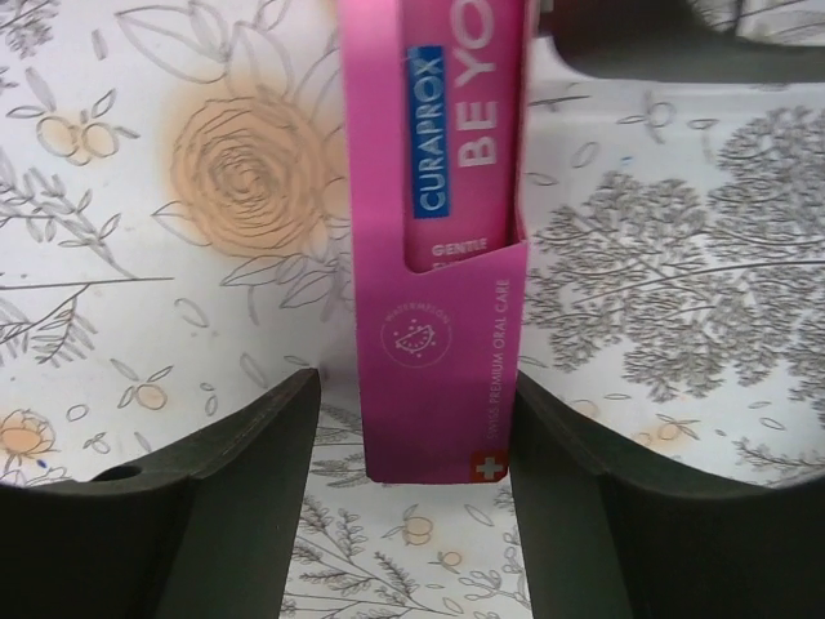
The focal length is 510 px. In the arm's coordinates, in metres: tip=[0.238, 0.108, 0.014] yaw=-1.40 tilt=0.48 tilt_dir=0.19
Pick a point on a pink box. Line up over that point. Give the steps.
Pink box: pixel (440, 329)
Where the gripper would land: (408, 380)
Error right in the picture ≈ 0.008 m
Error up in the picture ≈ 0.029 m
Picture right, in the arm's axes = (cos(yaw), sin(yaw)) = (cos(-1.40), sin(-1.40)) = (0.170, -0.985)
Picture up, in the arm's axes = (-sin(yaw), cos(yaw)) = (0.985, 0.170)
Move = error right × picture right + error up × picture up = 0.008 × (0.170, -0.985) + 0.029 × (0.985, 0.170) = (0.030, -0.003) m
New position = tip + move = (0.238, 0.108) + (0.030, -0.003) = (0.268, 0.105) m
Length of the move = √(0.030² + (-0.003)²) = 0.030 m
Already lined up (within 0.02 m)? 0.030 ≥ 0.02, so no
